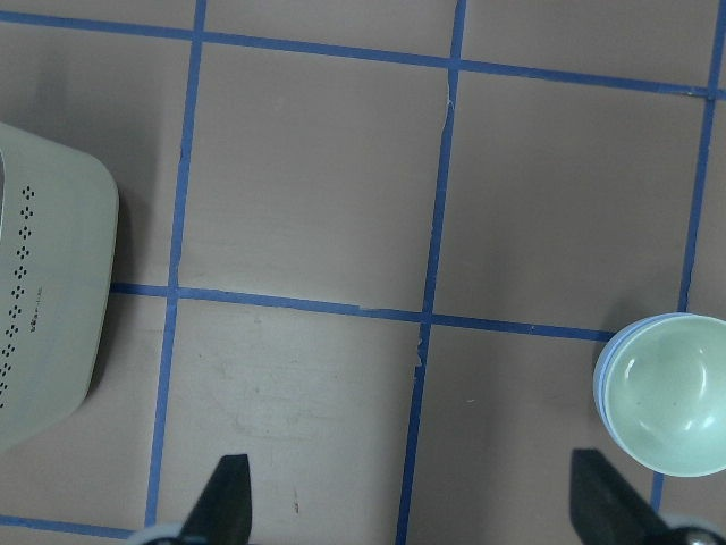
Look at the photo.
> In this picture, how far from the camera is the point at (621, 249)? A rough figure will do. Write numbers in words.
forty-nine centimetres
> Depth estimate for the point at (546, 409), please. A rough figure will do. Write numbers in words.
fifty centimetres
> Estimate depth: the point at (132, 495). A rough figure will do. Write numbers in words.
fifty centimetres
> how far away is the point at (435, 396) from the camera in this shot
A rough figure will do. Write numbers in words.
fifty centimetres
